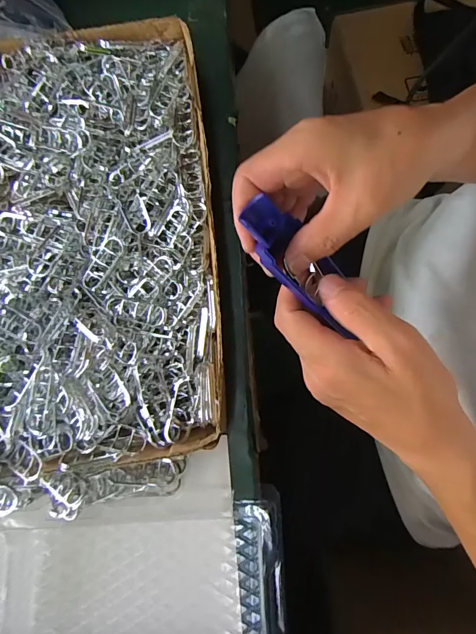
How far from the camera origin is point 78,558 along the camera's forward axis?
0.348 metres

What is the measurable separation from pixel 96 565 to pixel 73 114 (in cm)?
41.4

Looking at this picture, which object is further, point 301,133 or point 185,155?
point 185,155

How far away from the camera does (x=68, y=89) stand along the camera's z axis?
389 mm

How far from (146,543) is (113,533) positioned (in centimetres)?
3.0

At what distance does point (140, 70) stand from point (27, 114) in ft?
0.407

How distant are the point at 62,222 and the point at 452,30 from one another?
72.6cm

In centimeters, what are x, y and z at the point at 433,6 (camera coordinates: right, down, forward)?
(35.2, -55.6, 57.4)

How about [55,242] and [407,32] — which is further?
[407,32]

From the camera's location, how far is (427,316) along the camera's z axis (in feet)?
1.088

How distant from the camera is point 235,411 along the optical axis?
0.356 m

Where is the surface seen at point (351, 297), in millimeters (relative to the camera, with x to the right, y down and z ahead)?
(71, -13, 218)

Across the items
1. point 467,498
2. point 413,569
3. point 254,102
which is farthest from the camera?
point 254,102

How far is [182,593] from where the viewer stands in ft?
1.100

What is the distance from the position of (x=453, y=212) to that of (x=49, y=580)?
472 mm

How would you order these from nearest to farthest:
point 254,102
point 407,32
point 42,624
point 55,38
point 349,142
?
point 349,142, point 42,624, point 55,38, point 407,32, point 254,102

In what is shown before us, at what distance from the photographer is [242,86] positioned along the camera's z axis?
77.1 cm

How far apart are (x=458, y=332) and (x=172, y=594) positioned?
320 mm

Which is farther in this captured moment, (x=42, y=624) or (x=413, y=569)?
(x=413, y=569)

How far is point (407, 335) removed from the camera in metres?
0.207

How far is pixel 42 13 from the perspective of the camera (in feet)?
1.372

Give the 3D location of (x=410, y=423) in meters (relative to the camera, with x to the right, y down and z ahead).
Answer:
(0.106, 0.063, 0.220)

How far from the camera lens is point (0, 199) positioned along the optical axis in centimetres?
40.2
